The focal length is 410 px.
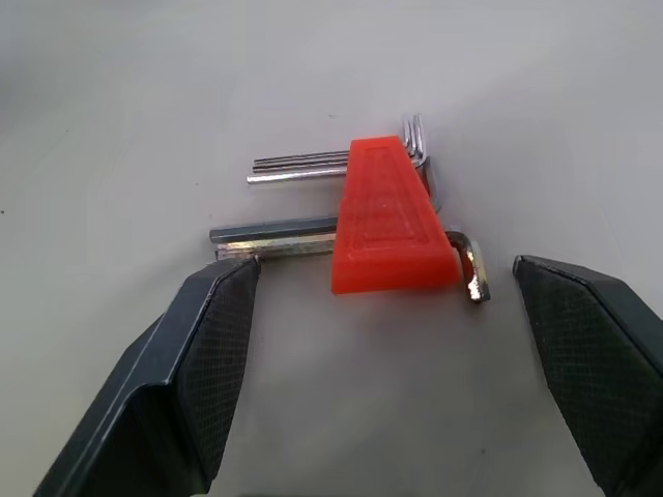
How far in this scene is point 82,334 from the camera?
10.3 centimetres

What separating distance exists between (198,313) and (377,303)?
50mm

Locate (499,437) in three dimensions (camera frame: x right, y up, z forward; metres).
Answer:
(0.037, -0.040, 0.085)

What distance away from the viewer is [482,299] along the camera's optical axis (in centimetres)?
10.0

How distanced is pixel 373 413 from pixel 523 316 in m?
0.044

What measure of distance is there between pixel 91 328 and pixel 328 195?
0.239ft

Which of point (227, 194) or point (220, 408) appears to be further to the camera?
point (227, 194)

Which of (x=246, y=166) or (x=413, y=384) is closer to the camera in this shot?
(x=413, y=384)

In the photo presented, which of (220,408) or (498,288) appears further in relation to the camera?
(498,288)

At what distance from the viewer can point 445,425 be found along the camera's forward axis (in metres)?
0.088

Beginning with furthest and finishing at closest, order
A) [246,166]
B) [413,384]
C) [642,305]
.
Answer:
1. [246,166]
2. [413,384]
3. [642,305]

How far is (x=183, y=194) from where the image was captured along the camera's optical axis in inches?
4.91

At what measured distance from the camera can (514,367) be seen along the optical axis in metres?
0.093

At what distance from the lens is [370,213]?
0.314 ft

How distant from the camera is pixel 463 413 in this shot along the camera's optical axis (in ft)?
0.291

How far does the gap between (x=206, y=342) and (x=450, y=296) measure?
0.062 meters

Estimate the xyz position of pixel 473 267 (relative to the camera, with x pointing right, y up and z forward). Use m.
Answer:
(0.038, -0.005, 0.104)

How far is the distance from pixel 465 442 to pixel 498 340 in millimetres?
25

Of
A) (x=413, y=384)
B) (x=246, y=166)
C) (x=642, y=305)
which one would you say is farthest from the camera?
(x=246, y=166)

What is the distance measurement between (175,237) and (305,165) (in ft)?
0.144

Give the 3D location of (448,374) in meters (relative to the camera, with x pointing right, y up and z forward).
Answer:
(0.028, -0.029, 0.093)

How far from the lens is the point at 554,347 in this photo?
0.264ft

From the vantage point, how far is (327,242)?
0.364ft
